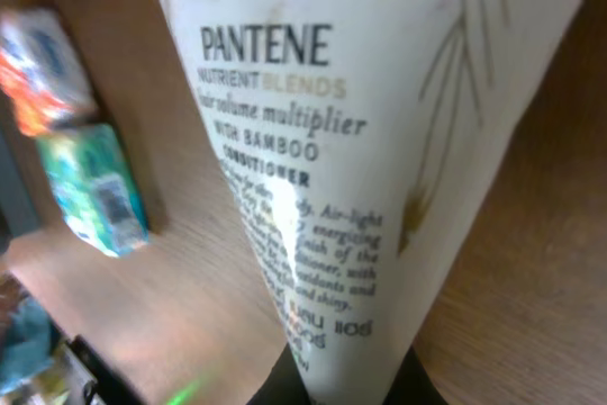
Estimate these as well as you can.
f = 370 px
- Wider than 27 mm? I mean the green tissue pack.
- yes
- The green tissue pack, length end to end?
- Somewhere around 75 mm.
